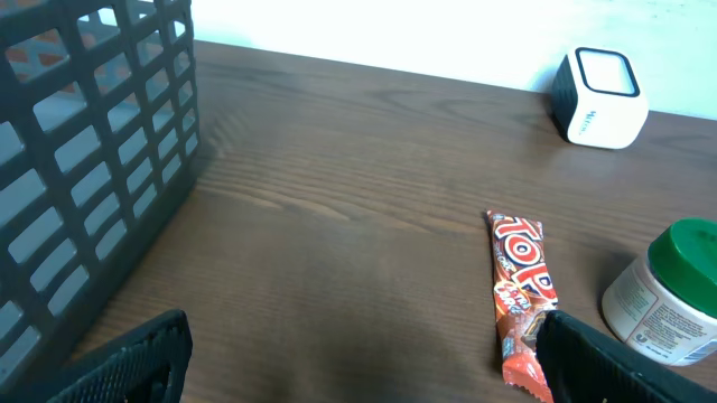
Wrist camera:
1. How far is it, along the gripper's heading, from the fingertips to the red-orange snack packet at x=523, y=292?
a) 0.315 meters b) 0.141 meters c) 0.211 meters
b)
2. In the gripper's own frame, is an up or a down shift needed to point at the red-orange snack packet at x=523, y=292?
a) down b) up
a)
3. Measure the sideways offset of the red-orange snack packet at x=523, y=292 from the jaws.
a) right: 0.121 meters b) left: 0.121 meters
a)
